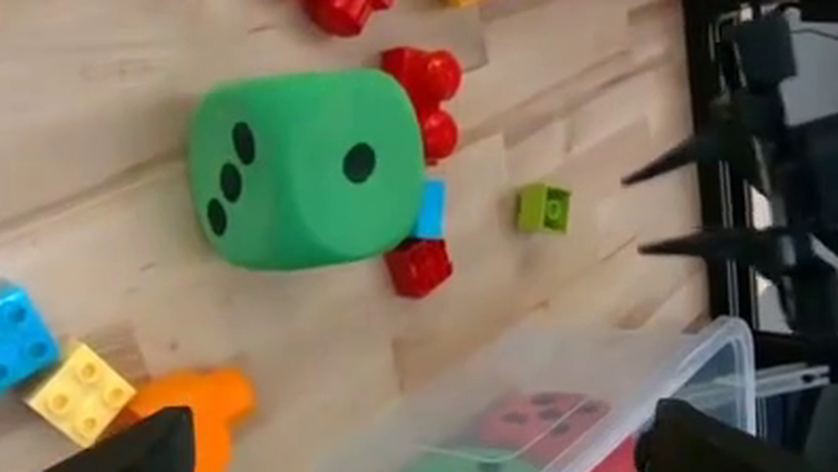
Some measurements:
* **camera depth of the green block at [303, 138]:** 0.265 meters
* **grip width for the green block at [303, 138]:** 0.104 meters
